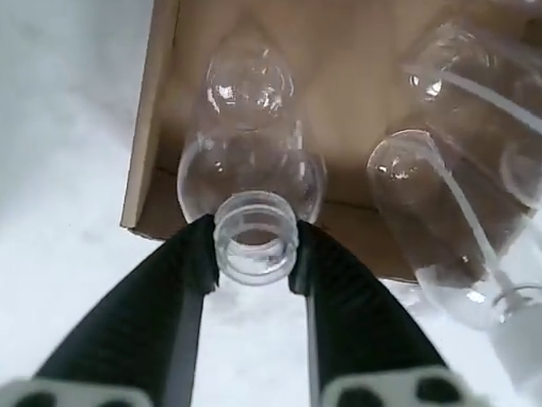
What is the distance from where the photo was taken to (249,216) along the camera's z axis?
0.131 metres

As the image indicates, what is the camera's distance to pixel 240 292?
0.249m

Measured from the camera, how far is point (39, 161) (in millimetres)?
207

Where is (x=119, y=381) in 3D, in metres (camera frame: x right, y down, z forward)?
(-0.025, 0.030, 0.083)

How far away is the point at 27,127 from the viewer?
19.9 cm

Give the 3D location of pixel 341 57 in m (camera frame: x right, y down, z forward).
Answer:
(0.029, -0.061, 0.198)

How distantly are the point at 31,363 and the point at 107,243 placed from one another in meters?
0.086

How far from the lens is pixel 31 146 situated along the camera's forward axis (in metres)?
0.203

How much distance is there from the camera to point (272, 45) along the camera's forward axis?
19.2cm

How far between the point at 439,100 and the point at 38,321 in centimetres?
21.9

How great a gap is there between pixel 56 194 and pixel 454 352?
0.228 metres

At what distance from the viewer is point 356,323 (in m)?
0.100

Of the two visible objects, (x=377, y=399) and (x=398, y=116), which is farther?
(x=398, y=116)

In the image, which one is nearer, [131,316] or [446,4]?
[131,316]

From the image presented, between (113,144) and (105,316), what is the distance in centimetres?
12.3

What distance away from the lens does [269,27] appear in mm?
190

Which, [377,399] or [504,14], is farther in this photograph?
[504,14]

